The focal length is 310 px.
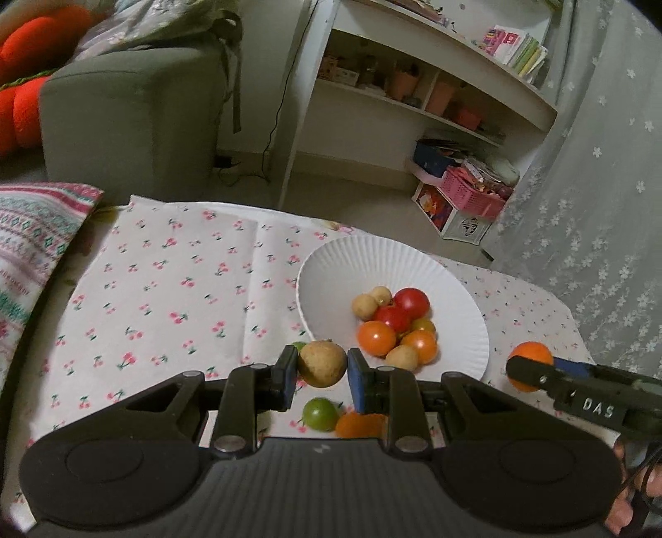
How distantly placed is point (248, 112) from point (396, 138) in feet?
2.178

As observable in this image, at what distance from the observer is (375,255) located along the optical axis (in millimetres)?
358

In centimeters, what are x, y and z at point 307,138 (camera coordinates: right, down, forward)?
(-5.9, -60.8, 119.4)

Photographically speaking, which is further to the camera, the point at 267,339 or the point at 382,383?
the point at 267,339

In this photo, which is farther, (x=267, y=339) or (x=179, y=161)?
(x=179, y=161)

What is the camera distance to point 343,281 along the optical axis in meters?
0.326

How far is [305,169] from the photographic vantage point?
1285mm

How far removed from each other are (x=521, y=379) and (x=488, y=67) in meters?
0.955

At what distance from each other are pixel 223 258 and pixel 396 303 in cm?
19.6

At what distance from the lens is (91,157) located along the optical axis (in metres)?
0.287

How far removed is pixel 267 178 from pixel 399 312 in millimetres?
982

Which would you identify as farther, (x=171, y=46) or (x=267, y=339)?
(x=171, y=46)

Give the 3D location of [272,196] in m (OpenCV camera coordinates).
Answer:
(-0.175, -0.306, 1.046)

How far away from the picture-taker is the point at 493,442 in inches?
2.07

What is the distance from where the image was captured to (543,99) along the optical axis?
2.306ft

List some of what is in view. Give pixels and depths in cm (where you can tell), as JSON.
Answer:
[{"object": "orange fruit", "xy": [358, 424], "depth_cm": 21.1}, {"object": "green tomato", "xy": [320, 414], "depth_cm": 22.0}, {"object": "tan longan", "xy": [322, 364], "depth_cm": 14.5}, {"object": "patterned cushion", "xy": [29, 248]}, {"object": "white ribbed plate", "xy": [331, 273], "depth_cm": 31.9}]

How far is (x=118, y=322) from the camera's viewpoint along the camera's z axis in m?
0.239

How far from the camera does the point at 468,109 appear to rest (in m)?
1.031
